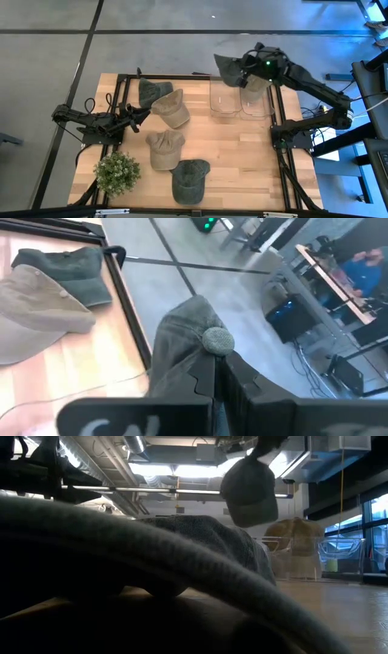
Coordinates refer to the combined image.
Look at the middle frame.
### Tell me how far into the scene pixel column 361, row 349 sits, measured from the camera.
9.0 feet

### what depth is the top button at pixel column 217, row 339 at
0.3 feet

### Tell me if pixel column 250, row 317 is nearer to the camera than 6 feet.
no

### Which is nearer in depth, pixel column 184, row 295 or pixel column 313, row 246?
pixel column 184, row 295

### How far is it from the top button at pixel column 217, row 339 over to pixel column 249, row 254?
12.8 feet

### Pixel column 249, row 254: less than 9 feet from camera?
no

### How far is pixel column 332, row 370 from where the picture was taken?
8.7 feet

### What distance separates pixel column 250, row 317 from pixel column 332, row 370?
4.4 feet

